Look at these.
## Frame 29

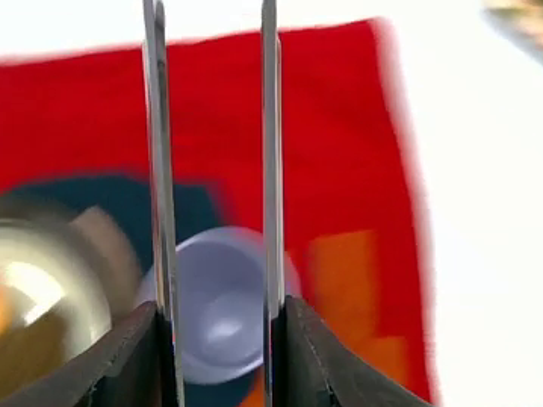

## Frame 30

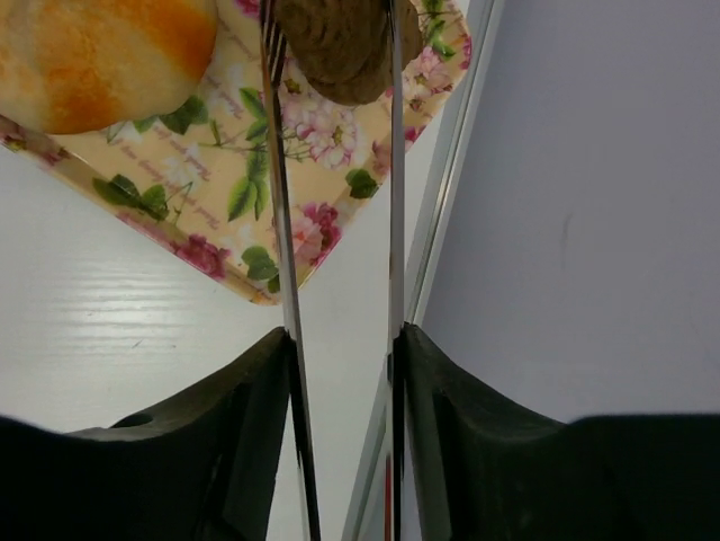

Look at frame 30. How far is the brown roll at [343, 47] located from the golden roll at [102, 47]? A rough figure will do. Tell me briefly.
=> Estimated: 9 centimeters.
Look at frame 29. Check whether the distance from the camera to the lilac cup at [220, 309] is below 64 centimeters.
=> Yes
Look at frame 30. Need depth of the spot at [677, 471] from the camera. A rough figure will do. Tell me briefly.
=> Estimated at 3 centimeters.
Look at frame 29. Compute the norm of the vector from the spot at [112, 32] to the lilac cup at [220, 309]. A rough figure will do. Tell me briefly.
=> About 27 centimeters, straight-line.
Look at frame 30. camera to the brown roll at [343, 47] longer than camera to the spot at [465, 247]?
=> No
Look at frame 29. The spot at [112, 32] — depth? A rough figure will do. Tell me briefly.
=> It's roughly 49 centimeters from the lens.
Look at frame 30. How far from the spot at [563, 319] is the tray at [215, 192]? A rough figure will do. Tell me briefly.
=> Best guess: 23 centimeters.
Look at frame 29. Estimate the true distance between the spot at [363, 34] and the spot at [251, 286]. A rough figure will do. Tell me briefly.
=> Around 25 centimeters.
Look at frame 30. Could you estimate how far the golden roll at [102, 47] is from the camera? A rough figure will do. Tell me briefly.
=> Estimated at 15 centimeters.
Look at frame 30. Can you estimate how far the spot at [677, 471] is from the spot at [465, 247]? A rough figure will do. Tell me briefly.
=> My estimate is 33 centimeters.
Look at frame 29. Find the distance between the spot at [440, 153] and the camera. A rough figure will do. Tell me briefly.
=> Estimated at 45 centimeters.
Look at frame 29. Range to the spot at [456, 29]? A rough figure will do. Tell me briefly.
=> Looks like 48 centimeters.
